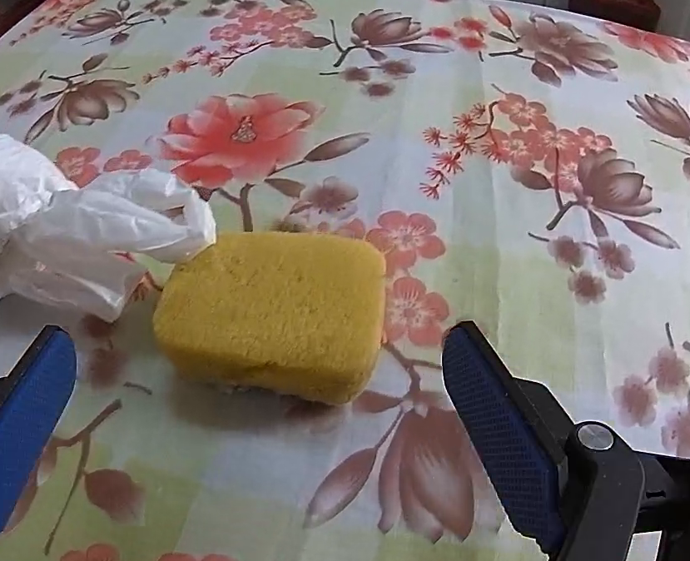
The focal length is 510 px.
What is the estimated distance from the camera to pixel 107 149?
234mm

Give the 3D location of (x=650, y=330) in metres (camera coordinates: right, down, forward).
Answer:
(0.123, 0.024, 0.179)

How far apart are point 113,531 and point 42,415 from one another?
0.07 metres

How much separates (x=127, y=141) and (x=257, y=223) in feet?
0.30

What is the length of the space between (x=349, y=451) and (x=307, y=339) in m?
0.04

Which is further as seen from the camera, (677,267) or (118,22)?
(118,22)

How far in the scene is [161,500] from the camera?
142 millimetres

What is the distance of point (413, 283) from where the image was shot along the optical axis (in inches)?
7.55

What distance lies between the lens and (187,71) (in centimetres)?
27.5

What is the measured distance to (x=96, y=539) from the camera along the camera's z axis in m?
0.13

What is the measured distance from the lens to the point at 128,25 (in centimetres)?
31.3

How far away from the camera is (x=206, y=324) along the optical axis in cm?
14.4

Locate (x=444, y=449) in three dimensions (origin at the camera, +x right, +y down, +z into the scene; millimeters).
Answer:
(33, 54, 156)

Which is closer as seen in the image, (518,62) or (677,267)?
(677,267)

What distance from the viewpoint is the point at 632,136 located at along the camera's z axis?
0.25 meters

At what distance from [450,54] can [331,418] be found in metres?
0.23

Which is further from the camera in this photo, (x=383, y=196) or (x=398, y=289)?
(x=383, y=196)
